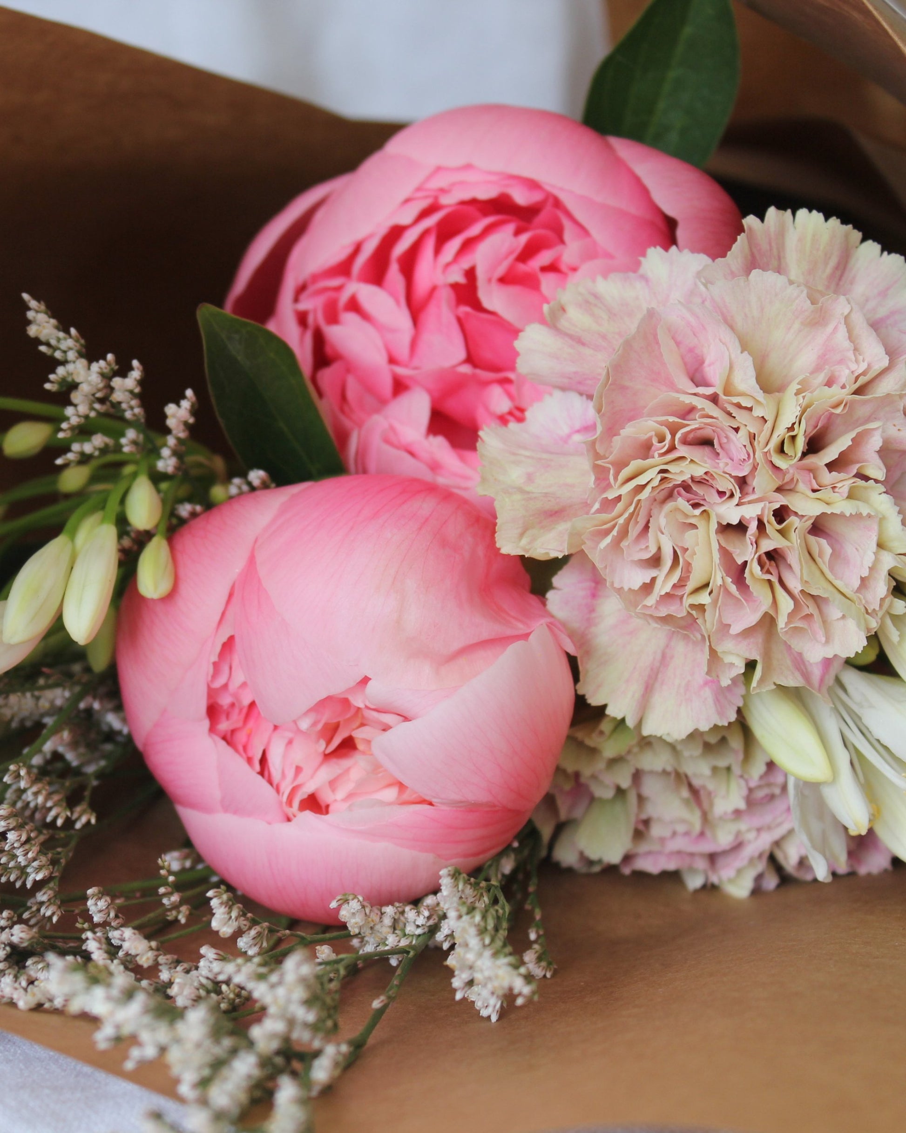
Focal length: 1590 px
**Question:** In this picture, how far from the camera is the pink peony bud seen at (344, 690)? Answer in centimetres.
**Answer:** 23.4 cm

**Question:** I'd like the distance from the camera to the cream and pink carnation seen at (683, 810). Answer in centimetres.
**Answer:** 27.3 cm

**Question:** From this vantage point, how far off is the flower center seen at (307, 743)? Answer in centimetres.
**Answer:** 24.5 cm

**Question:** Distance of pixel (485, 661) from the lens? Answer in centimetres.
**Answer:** 23.5 cm

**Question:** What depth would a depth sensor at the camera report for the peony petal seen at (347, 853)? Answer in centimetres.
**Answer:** 23.7 cm

